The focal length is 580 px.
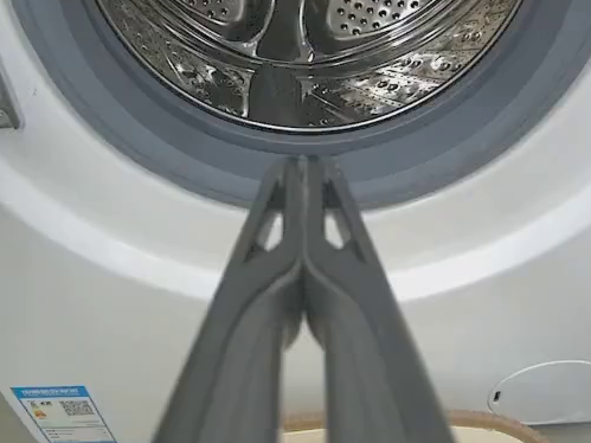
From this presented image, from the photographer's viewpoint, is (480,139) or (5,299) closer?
(480,139)

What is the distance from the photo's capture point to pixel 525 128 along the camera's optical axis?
0.361 metres

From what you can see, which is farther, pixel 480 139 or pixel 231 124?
pixel 231 124

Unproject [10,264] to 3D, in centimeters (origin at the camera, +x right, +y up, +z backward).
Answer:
(-20.6, -3.1, -42.9)

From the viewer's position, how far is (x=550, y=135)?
1.210 ft

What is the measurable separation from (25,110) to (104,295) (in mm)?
156

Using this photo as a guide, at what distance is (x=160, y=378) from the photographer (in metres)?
0.527

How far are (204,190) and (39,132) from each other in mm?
112

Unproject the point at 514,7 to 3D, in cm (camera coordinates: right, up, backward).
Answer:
(14.6, 14.2, -36.6)

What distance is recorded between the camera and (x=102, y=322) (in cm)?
47.4

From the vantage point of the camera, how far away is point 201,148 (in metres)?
0.408

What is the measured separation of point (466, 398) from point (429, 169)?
0.263m

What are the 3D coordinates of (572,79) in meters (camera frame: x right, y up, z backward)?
(0.169, 0.085, -0.339)

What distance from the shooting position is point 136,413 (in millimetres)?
569

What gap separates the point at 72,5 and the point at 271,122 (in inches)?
7.48

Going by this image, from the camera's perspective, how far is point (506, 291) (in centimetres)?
44.2

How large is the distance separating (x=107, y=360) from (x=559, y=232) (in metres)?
0.375

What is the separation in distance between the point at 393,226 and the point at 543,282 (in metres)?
0.121

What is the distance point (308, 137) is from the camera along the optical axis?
18.10 inches

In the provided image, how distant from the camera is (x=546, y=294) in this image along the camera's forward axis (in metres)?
0.444
